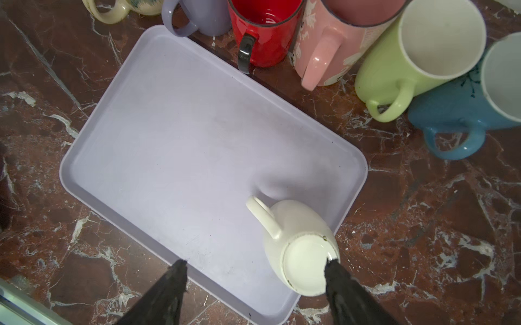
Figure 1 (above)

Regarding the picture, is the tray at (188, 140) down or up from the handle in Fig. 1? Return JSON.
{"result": "up"}
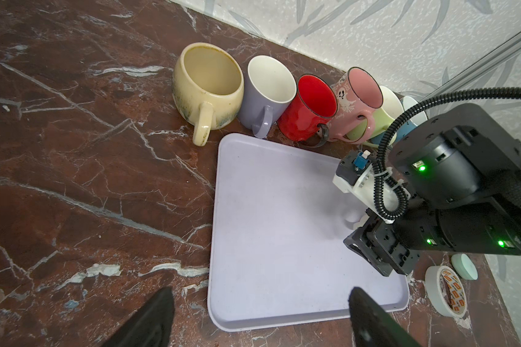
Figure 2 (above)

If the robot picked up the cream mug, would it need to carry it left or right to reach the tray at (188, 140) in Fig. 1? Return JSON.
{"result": "left"}
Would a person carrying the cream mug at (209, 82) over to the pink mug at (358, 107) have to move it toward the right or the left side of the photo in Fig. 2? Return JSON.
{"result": "right"}
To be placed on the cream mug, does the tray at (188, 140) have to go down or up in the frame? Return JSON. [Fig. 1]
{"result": "down"}
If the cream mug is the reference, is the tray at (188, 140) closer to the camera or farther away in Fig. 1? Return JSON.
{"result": "farther"}
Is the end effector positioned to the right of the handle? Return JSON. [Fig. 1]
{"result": false}
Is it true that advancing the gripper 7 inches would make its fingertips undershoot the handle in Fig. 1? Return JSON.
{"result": false}
